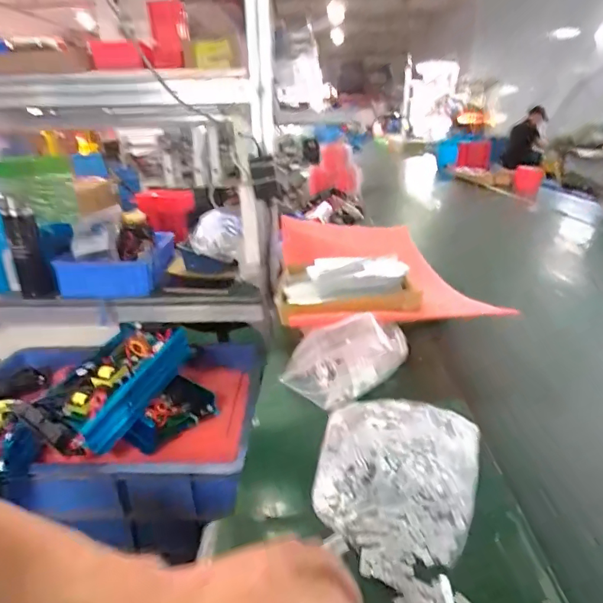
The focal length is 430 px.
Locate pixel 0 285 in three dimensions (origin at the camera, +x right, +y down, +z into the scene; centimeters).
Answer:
(-71.6, -3.7, 101.4)

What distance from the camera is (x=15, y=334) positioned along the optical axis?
1018 millimetres

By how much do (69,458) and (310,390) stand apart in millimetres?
426

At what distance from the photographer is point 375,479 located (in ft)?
1.471

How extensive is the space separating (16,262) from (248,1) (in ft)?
2.413

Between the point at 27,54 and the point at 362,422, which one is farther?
the point at 27,54

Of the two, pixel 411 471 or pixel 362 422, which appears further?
pixel 362 422

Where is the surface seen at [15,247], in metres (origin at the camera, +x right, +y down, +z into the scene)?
(-0.624, -0.117, 0.928)

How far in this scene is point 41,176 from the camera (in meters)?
1.001

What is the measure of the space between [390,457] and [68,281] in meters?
0.822

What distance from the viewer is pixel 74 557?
0.292 m

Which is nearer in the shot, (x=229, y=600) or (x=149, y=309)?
(x=229, y=600)

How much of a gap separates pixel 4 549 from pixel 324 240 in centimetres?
89.1

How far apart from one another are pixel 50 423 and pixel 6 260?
0.492m

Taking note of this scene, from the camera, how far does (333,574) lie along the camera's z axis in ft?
1.000

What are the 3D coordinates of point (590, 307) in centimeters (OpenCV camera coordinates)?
(97.3, 1.9, 143.2)

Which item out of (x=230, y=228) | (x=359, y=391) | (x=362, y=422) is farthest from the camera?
(x=230, y=228)

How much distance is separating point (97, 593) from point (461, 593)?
275 millimetres

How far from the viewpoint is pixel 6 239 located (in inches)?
35.94

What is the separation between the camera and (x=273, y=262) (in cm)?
90.3

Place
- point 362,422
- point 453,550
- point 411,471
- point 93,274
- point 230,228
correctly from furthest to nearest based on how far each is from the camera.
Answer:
point 230,228
point 93,274
point 362,422
point 411,471
point 453,550

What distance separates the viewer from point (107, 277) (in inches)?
37.46

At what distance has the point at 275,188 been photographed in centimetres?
83.6
